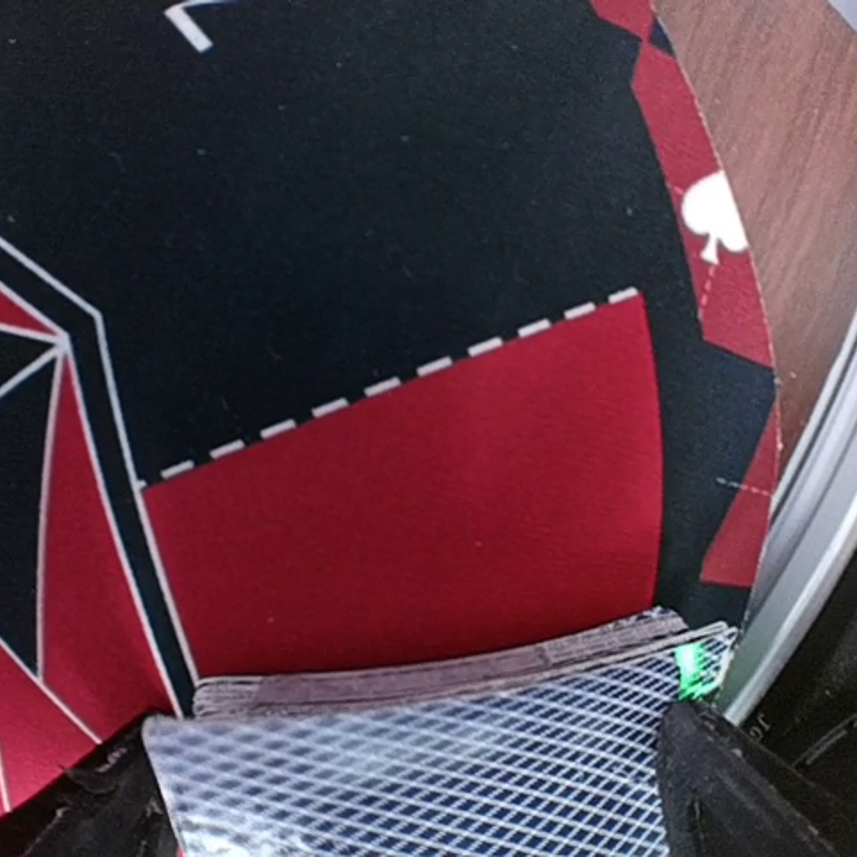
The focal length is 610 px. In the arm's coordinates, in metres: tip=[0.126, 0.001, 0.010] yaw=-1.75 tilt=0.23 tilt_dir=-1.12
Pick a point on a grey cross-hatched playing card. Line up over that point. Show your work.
Grey cross-hatched playing card: at (516, 750)
Where the gripper would land: (417, 750)
Gap right in the image ≈ 0.016 m
Gap up in the image ≈ 0.002 m
Image right, in the arm's axes = (cos(yaw), sin(yaw)) = (cos(-1.75), sin(-1.75)) = (-0.178, -0.984)
Image up, in the arm's axes = (-sin(yaw), cos(yaw)) = (0.984, -0.178)
Move = gap right × image right + gap up × image up = 0.016 × (-0.178, -0.984) + 0.002 × (0.984, -0.178) = (-0.001, -0.016) m
New position = tip + move = (0.126, 0.001) + (-0.001, -0.016) = (0.125, -0.015) m
Distance to move = √((-0.001)² + (-0.016)²) = 0.016 m
Lined up already (within 0.02 m)? 0.016 < 0.02, so yes
